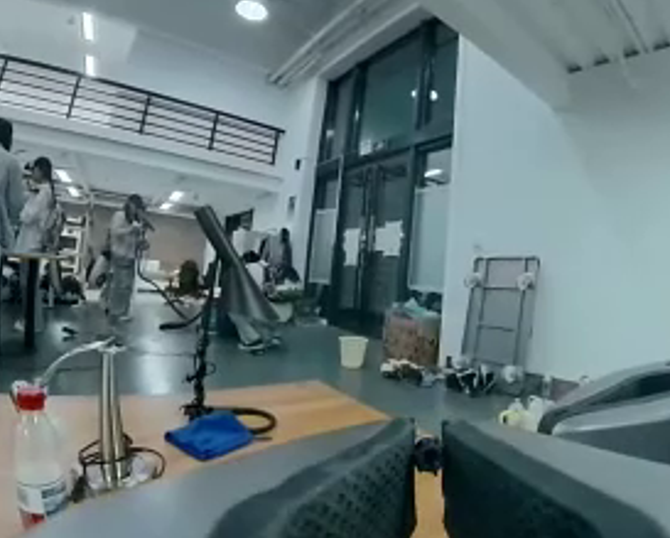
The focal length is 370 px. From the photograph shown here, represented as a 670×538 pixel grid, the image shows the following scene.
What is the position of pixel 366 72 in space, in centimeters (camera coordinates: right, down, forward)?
(42.7, -325.7, 567.1)

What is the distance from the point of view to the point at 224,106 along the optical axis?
6263 millimetres

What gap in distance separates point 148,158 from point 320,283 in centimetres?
341.7

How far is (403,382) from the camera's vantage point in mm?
3023

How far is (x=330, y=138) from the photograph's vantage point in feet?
20.573

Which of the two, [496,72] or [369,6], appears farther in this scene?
[369,6]

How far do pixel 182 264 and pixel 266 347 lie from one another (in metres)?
3.190

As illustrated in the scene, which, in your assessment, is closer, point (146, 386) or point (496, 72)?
point (146, 386)

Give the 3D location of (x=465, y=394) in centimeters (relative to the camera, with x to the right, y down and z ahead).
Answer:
(98.0, 99.8, 269.6)

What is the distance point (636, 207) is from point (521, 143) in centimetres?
117.9

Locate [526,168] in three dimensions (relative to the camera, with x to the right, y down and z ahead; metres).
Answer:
(1.611, -0.866, 2.791)

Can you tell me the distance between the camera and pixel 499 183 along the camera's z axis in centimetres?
301.2

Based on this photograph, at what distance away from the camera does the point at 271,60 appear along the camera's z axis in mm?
6473

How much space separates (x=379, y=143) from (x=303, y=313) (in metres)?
2.763

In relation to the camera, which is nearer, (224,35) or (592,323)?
(592,323)

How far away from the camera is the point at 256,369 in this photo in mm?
3120

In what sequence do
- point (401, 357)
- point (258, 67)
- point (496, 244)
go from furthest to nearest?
point (258, 67), point (401, 357), point (496, 244)

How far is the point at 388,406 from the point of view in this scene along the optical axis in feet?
8.034

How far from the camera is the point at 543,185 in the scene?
2642 millimetres

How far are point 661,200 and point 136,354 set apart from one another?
426.4cm

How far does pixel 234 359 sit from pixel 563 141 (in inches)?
133.99

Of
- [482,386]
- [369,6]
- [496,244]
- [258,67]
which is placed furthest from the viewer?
[258,67]

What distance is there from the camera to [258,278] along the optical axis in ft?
11.652
